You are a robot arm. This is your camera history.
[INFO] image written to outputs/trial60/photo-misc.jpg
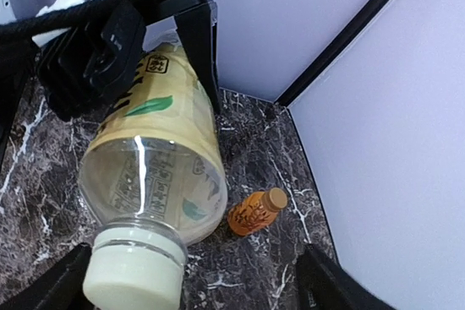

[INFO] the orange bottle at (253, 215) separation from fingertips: 0.398 m
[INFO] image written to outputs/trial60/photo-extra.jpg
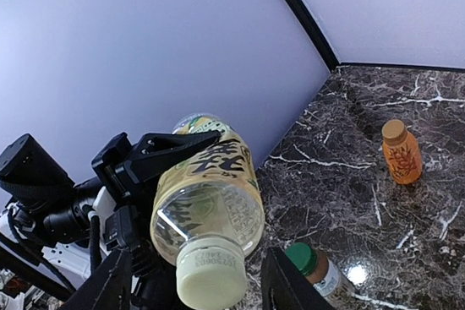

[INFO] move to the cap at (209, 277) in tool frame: right: 0.005 m, then down: 0.014 m, then forward: 0.002 m
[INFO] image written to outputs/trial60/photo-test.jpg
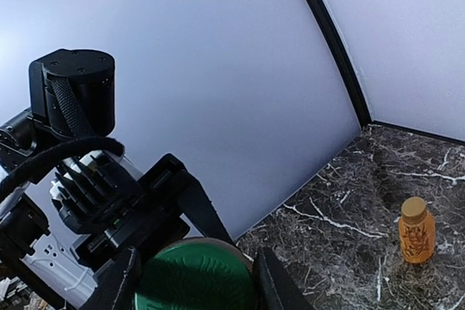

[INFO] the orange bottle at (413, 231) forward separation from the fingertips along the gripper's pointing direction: 0.151 m
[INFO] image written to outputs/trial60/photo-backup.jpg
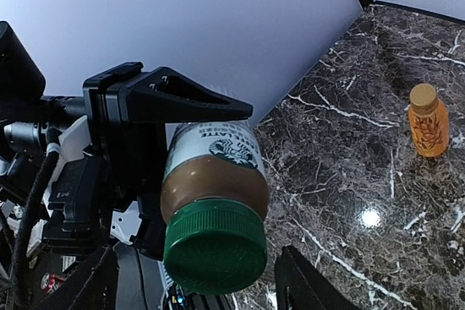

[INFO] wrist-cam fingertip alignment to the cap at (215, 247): right: 0.006 m, then up: 0.005 m
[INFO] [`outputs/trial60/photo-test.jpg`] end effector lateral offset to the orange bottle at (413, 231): right: 0.315 m
